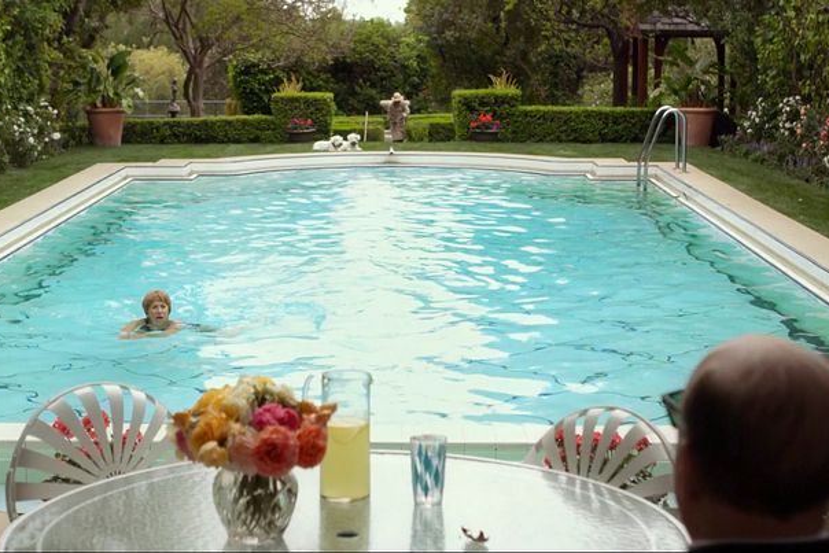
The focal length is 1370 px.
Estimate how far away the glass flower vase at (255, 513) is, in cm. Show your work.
Edges: (213, 500), (297, 500)
Actual size ≈ 18.4 cm
Size in pixels = 297 − 213 = 84 px
Distance = focal length × actual size / size in pixels = 1370 × 18.4 / 84 = 300.1 cm
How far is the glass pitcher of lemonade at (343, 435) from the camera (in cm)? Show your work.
Edges: (338, 369), (338, 502)
Actual size ≈ 31.5 cm
Size in pixels = 502 − 369 = 133 px
Distance = focal length × actual size / size in pixels = 1370 × 31.5 / 133 = 324.5 cm
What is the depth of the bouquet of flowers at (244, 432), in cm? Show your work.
Edges: (172, 413), (327, 442)
Actual size ≈ 33.3 cm
Size in pixels = √((327 − 172)² + (442 − 413)²) = 158 px
Distance = focal length × actual size / size in pixels = 1370 × 33.3 / 158 = 288.7 cm
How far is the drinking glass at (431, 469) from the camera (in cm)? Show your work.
Edges: (428, 434), (428, 505)
Actual size ≈ 17.0 cm
Size in pixels = 505 − 434 = 71 px
Distance = focal length × actual size / size in pixels = 1370 × 17.0 / 71 = 328.0 cm
